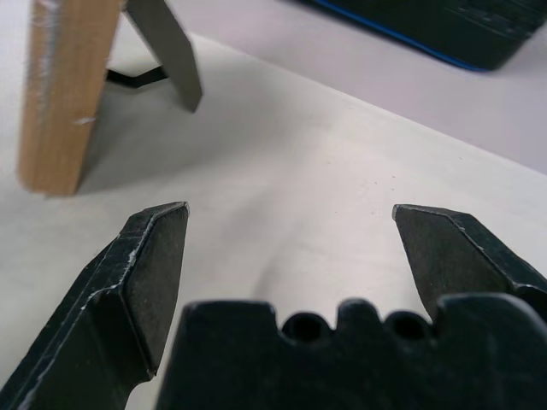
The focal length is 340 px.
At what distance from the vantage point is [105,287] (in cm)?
5.9

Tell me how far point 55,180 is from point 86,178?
0.02 meters

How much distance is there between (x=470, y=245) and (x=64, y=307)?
0.08m

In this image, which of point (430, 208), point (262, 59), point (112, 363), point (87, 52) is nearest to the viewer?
point (112, 363)

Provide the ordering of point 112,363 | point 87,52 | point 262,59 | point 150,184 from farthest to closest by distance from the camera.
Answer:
point 262,59
point 150,184
point 87,52
point 112,363

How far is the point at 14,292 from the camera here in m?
0.13

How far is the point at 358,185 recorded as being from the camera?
0.20 meters

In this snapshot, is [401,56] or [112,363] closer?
[112,363]

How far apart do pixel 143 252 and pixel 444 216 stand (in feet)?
0.22

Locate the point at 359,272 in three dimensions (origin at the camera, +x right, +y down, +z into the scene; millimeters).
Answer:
(42, 32, 158)

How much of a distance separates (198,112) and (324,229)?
0.352 ft

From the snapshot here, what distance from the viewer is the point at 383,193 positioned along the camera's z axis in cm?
19.3

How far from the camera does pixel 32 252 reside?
0.14 metres

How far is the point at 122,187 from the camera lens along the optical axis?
0.555ft

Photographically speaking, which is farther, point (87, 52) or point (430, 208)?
point (87, 52)

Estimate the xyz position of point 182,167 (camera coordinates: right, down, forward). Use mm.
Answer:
(-47, -20, 183)

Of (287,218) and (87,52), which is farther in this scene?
(287,218)

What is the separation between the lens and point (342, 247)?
0.17 metres

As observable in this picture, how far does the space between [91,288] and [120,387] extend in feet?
0.07

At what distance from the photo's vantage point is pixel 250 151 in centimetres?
19.9

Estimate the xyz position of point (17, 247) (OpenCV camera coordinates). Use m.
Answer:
(-0.107, 0.018, 0.141)

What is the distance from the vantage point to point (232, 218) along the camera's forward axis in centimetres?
16.9

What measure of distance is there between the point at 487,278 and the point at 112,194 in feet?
0.52
